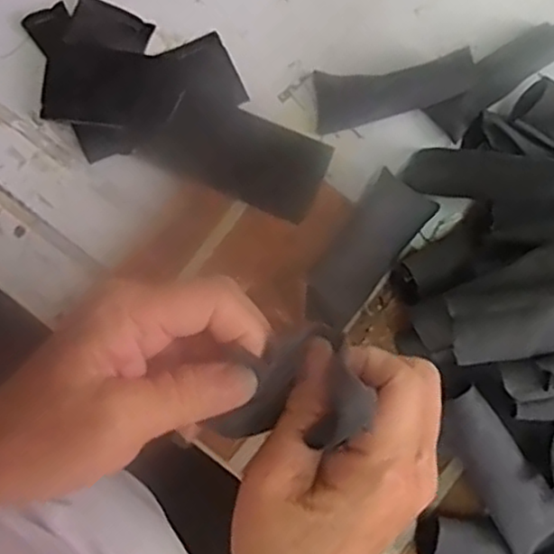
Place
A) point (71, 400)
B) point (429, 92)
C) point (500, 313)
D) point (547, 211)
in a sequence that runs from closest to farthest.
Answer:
point (71, 400) → point (500, 313) → point (547, 211) → point (429, 92)

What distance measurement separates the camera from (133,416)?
0.760 ft

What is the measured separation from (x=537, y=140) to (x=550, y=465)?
0.646 ft

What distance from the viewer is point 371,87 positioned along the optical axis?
449mm

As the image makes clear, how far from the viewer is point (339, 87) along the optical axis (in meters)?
0.458

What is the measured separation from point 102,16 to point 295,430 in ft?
1.145

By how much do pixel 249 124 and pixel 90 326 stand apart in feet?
0.858

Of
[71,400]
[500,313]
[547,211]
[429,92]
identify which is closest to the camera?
[71,400]

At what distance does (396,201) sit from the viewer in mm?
439

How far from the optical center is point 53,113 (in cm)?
46.4

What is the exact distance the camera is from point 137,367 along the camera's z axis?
0.247 metres

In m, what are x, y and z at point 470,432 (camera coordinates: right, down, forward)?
(0.106, 0.085, 0.374)

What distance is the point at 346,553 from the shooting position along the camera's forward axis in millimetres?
238

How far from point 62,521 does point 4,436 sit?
166mm

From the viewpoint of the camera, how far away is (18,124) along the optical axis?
46.8 cm

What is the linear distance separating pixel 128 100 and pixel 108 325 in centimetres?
27.1

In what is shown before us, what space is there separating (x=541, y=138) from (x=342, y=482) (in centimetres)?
28.6

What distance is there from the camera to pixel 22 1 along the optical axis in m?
0.479

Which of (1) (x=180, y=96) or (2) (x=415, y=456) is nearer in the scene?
(2) (x=415, y=456)

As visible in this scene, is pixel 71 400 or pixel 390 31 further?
pixel 390 31

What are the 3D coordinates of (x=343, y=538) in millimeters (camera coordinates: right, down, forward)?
(23, 89, 235)

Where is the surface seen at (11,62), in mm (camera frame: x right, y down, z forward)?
(-185, -149, 476)

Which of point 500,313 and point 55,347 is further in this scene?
point 500,313
